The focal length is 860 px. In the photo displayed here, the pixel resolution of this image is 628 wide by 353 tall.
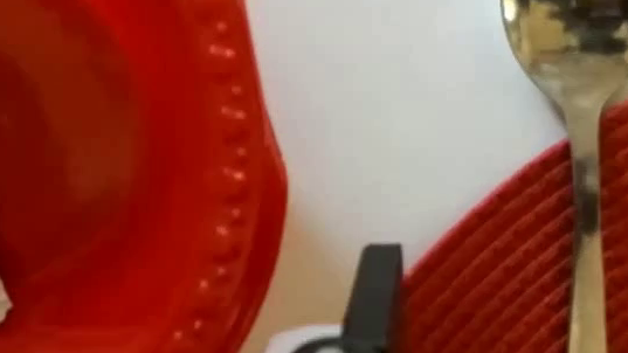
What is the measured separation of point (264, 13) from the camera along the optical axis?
0.651 ft

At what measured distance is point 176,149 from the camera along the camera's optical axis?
0.19 m

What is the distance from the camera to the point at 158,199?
0.642 feet

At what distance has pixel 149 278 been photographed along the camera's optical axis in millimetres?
183

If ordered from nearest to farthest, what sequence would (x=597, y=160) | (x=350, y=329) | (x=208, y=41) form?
(x=350, y=329)
(x=208, y=41)
(x=597, y=160)

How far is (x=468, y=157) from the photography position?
0.20 metres

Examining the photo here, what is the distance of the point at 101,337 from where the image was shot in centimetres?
18.7

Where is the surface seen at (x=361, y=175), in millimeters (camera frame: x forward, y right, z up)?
(201, 11, 0)

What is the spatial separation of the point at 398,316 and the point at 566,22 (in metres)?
0.08

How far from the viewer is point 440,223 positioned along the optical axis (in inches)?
7.89

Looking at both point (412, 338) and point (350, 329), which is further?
point (412, 338)

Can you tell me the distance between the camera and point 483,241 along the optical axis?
0.644 ft

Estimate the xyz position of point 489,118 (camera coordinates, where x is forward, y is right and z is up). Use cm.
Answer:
(19.6, 4.1, 1.3)

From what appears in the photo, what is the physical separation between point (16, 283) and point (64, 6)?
64mm

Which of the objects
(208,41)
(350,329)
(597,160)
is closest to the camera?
(350,329)

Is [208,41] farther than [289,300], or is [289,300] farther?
[289,300]

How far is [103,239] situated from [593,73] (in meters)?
0.12

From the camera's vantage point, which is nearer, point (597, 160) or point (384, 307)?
point (384, 307)

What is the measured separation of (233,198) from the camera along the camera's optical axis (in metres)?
0.16

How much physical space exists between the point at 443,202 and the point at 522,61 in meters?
0.04

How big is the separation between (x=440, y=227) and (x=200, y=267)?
0.07m

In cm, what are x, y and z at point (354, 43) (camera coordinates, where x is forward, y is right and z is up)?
(19.7, 1.0, 3.0)

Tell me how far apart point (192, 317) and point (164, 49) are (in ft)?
0.20
